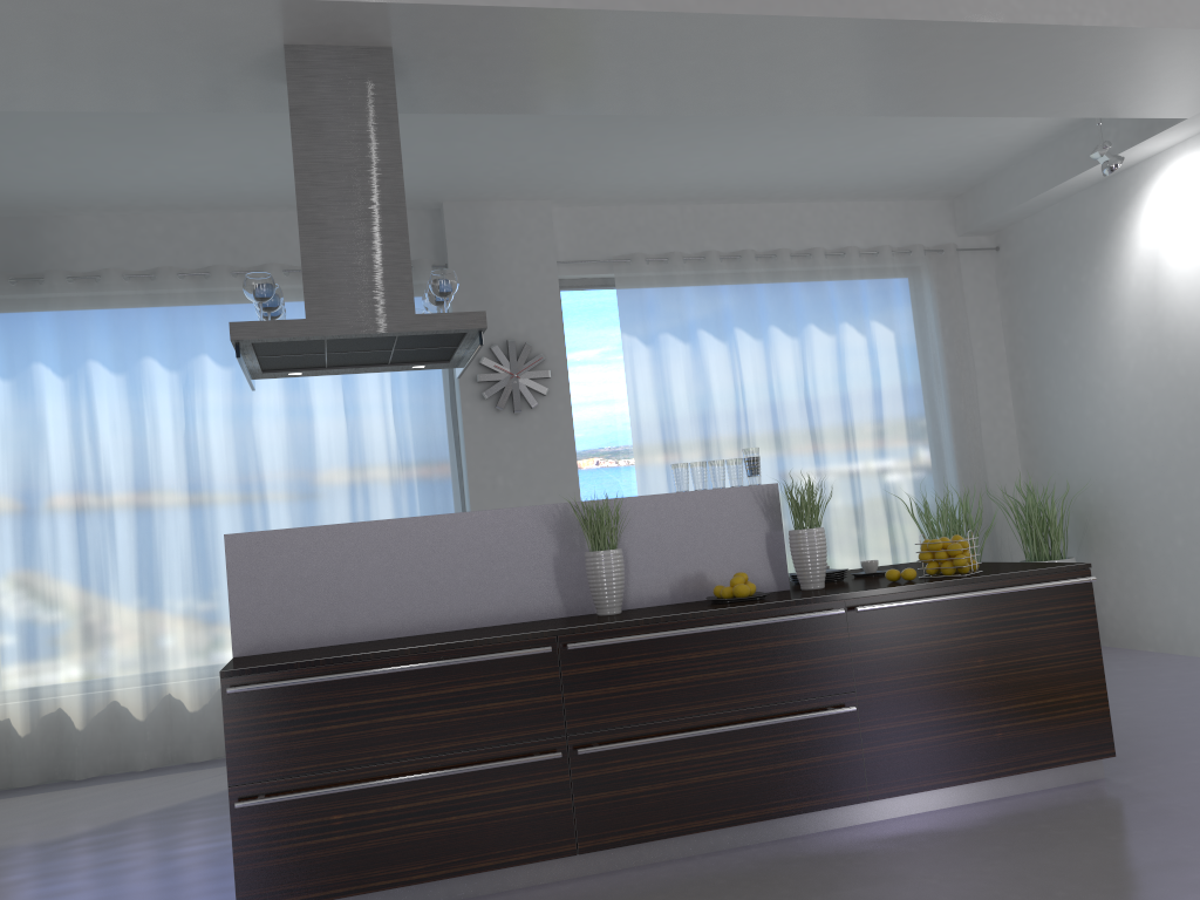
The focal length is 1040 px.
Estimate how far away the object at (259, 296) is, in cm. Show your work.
Endpoints: (247, 273), (272, 318)
Real size: about 20.6 cm
Size in pixels = sqrt((272 - 247)^2 + (318 - 273)^2) = 51 px
Depth = focal length * real size / size in pixels = 1040 * 20.6 / 51 = 420.1 cm
